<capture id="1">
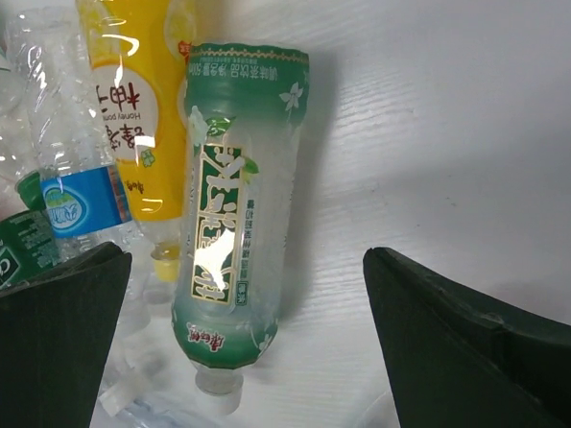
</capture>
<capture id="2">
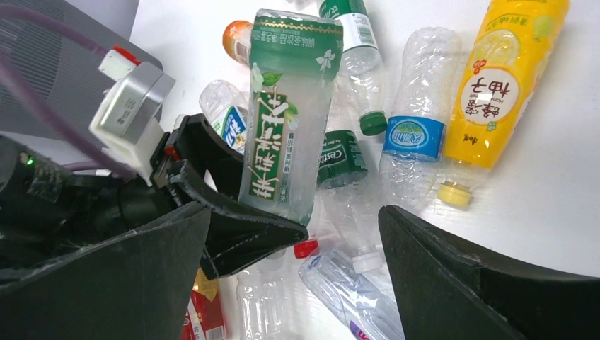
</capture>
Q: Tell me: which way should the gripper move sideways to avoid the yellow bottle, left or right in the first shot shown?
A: right
